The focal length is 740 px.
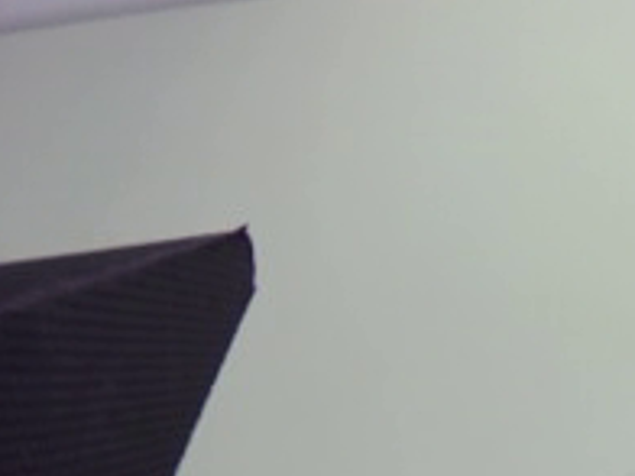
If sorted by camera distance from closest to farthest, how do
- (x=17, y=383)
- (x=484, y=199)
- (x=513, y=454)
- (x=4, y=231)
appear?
(x=17, y=383), (x=513, y=454), (x=484, y=199), (x=4, y=231)

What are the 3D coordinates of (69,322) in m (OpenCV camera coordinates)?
(-0.026, 0.010, 0.073)

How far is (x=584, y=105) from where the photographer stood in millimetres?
504

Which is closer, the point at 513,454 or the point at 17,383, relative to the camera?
the point at 17,383

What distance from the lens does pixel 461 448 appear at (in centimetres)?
33.3

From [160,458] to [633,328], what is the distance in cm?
32.2

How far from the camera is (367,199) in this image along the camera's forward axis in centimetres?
47.2

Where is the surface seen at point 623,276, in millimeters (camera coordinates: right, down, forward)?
(166, 26, 384)

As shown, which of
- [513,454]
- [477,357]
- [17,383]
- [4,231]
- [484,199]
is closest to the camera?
[17,383]

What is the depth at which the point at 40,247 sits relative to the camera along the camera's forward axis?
48.8 centimetres

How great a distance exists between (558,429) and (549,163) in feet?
0.66

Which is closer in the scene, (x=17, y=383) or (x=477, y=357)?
(x=17, y=383)

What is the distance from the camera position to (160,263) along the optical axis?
89 mm

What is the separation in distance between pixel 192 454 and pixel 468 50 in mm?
399

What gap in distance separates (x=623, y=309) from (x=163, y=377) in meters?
0.33

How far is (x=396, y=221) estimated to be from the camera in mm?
453

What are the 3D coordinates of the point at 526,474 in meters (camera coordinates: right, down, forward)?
(0.088, 0.111, 0.315)

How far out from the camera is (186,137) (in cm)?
55.6

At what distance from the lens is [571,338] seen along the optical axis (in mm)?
363

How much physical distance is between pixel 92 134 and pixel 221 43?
158 mm

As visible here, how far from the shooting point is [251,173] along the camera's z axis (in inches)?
20.17

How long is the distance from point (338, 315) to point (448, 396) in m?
0.08
